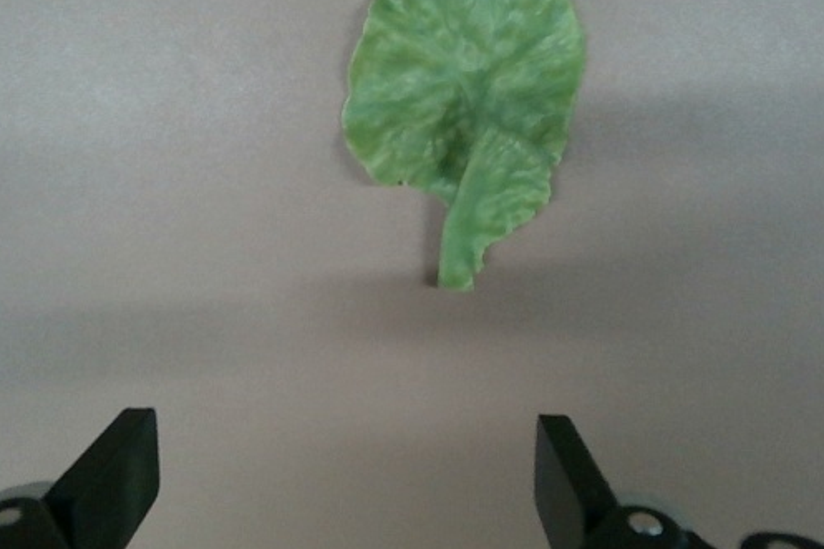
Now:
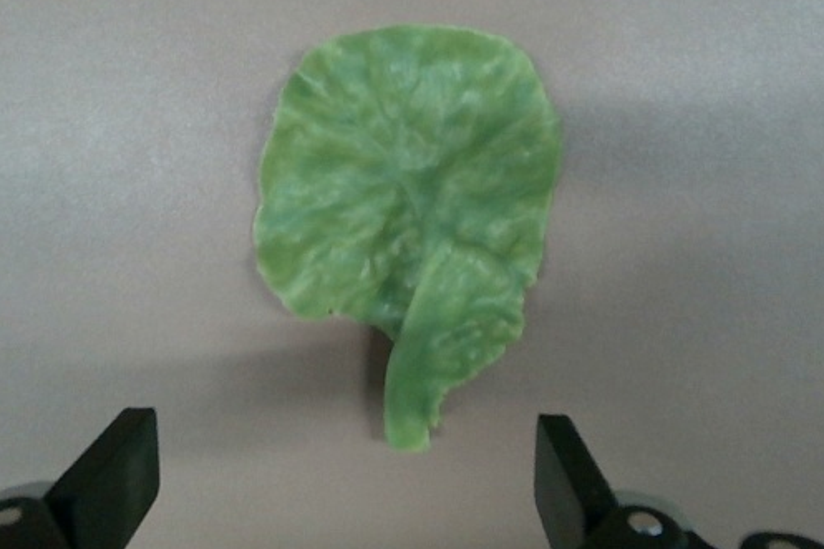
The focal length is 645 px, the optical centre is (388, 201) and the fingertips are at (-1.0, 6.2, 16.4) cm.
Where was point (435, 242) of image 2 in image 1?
[484, 127]
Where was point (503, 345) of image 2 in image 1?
[533, 210]
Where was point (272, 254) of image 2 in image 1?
[357, 135]
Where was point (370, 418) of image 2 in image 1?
[427, 268]
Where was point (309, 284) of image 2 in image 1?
[386, 157]
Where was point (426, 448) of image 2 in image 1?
[470, 289]
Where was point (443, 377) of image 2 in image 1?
[486, 233]
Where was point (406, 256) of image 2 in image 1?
[459, 140]
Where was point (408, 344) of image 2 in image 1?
[461, 205]
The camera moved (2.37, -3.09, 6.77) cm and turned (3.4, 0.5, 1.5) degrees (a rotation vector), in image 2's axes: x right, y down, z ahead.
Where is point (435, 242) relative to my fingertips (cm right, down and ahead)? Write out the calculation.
In image 1: (484, 127)
Lens distortion: small
With the camera's turn undone = (484, 127) rotated by (-3.4, -0.5, -1.5) degrees = (476, 163)
Parallax in y = 163 - 242 = -79 px
Pixels from centre = 163 - 201 = -38 px
Depth = (focal length · move down - pixels from centre · move ahead) / parallax = (645 · (-3.09) - (-38) · 6.77) / (-79) = (-1993.05 - (-257.26)) / (-79) = -1735.79 / (-79) = 22.0 cm
Right of the camera = (x - centre x) · depth / focal length = (435 - 388) · 22.0 / 645 = 1.6 cm
Down from the camera = (y - centre y) · depth / focal length = (242 - 201) · 22.0 / 645 = 1.4 cm
From the fingertips = (right, down, depth) - fingertips = (1.6, 1.4, 22.0) - (-1.0, 6.2, 16.4) = (2.6, -4.8, 5.6) cm
Between the fingers? no
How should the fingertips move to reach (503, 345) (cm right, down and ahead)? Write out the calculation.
In image 1: (533, 210)
Lens distortion: small
With the camera's turn undone = (533, 210) rotated by (-3.4, -0.5, -1.5) degrees = (528, 245)
Parallax in y = 245 - 345 = -100 px
Pixels from centre = 245 - 201 = 44 px
Depth = (focal length · move down - pixels from centre · move ahead) / parallax = (645 · (-3.09) - 44 · 6.77) / (-100) = (-1993.05 - 297.88) / (-100) = -2290.93 / (-100) = 22.9 cm
Right of the camera = (x - centre x) · depth / focal length = (503 - 388) · 22.9 / 645 = 4.1 cm
Down from the camera = (y - centre y) · depth / focal length = (345 - 201) · 22.9 / 645 = 5.1 cm
From the fingertips = (right, down, depth) - fingertips = (4.1, 5.1, 22.9) - (-1.0, 6.2, 16.4) = (5.1, -1.1, 6.5) cm
Between the fingers? no
